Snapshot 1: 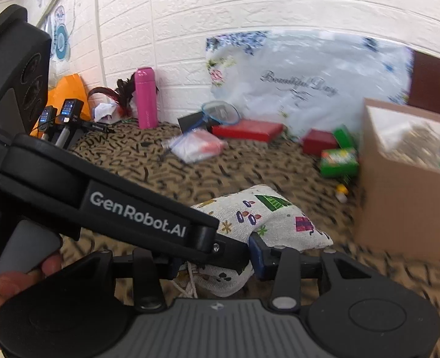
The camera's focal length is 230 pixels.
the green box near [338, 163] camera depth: 0.34 meters.
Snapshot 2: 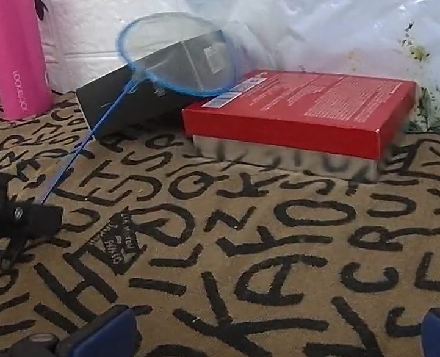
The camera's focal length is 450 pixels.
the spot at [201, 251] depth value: 0.24 meters.
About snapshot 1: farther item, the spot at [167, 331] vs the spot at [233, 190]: The spot at [233, 190].
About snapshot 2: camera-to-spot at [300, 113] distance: 0.28 meters.
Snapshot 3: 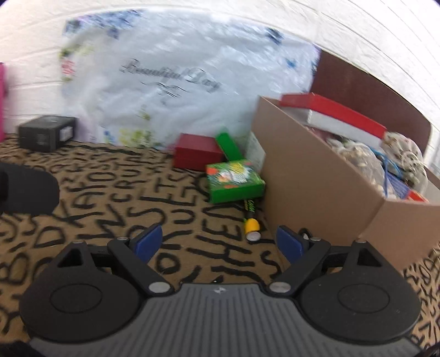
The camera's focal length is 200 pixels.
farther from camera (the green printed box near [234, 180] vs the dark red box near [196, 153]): The dark red box.
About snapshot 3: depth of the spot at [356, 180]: 0.11 meters.
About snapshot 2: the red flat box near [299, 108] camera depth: 0.29 meters.
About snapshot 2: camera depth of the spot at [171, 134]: 0.37 meters.
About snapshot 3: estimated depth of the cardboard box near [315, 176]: 0.15 meters.
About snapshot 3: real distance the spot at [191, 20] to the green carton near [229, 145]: 0.22 meters.
